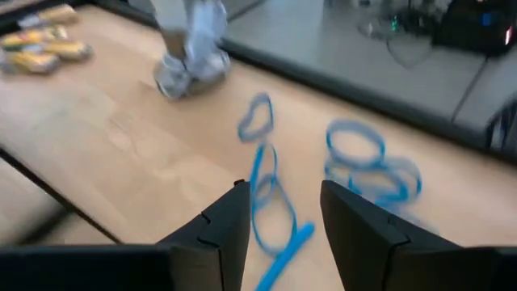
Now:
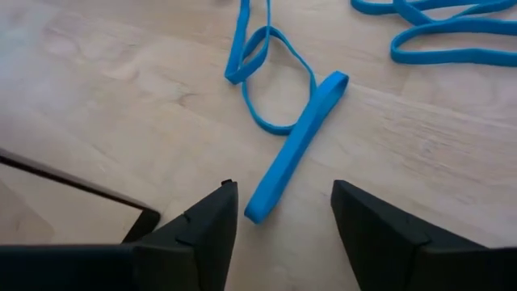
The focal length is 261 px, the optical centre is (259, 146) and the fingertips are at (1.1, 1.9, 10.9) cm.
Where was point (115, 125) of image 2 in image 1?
[160, 217]
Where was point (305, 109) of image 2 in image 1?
[289, 243]
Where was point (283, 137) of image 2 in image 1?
[274, 256]
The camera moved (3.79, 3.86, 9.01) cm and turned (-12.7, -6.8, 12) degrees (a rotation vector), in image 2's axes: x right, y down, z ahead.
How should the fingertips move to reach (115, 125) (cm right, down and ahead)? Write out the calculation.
Same point in image 1: (160, 217)
Lens distortion: small
Without the rotation = (160, 217) rotated by (12.7, 6.8, -12) degrees = (207, 171)
Disparity in x = 207 - 115 = 92 px
Pixels from centre = 207 - 259 = -52 px
Depth = (focal length * move right - pixels from centre * move ahead) / disparity = (261 * 3.79 - (-52) * 9.01) / 92 = (989.19 - (-468.52)) / 92 = 1457.71 / 92 = 15.8 cm
Right of the camera = (x - centre x) * depth / focal length = (115 - 259) * 15.8 / 261 = -8.7 cm
Down from the camera = (y - centre y) * depth / focal length = (125 - 146) * 15.8 / 261 = -1.3 cm
Offset = (right, down, depth) - fingertips = (-8.7, -1.3, 15.8) - (1.1, 1.9, 10.9) = (-9.8, -3.2, 4.9) cm
Between the fingers? no
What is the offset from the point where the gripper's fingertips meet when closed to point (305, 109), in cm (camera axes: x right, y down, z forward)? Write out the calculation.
Same point in image 1: (289, 243)
Lens distortion: small
Without the rotation = (289, 243) rotated by (12.7, 6.8, -12) degrees = (332, 172)
Disparity in y = 172 - 109 = 63 px
Pixels from centre = 172 - 146 = 26 px
Depth = (focal length * move down - pixels from centre * move ahead) / disparity = (261 * 3.86 - 26 * 9.01) / 63 = (1007.46 - 234.26) / 63 = 773.2 / 63 = 12.3 cm
Right of the camera = (x - centre x) * depth / focal length = (305 - 259) * 12.3 / 261 = 2.2 cm
Down from the camera = (y - centre y) * depth / focal length = (109 - 146) * 12.3 / 261 = -1.7 cm
Offset = (right, down, depth) - fingertips = (2.2, -1.7, 12.3) - (1.1, 1.9, 10.9) = (1.1, -3.6, 1.4) cm
Between the fingers? no
